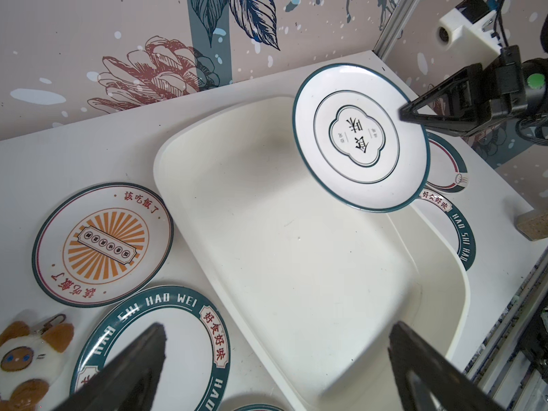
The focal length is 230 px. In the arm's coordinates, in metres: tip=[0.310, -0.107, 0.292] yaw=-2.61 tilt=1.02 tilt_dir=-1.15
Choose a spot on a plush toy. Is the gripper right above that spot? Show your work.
Plush toy: at (26, 365)
Going straight down, the gripper lands at: (239, 346)
Gap right in the picture ~ -0.233 m
Gap up in the picture ~ -0.016 m
Picture right, in the arm's axes = (cos(yaw), sin(yaw)) = (cos(-2.61), sin(-2.61)) = (-0.862, -0.507)
Picture up, in the arm's axes = (-sin(yaw), cos(yaw)) = (0.507, -0.862)
Move = gap right * picture right + gap up * picture up = -0.233 * (-0.862, -0.507) + (-0.016) * (0.507, -0.862) = (0.193, 0.132) m
Target = tip + move = (0.310, -0.107) + (0.193, 0.132) = (0.503, 0.025) m
Distance to move = sqrt(0.193**2 + 0.132**2) = 0.234 m
Lined up (within 0.02 m)? 0.234 >= 0.02, so no
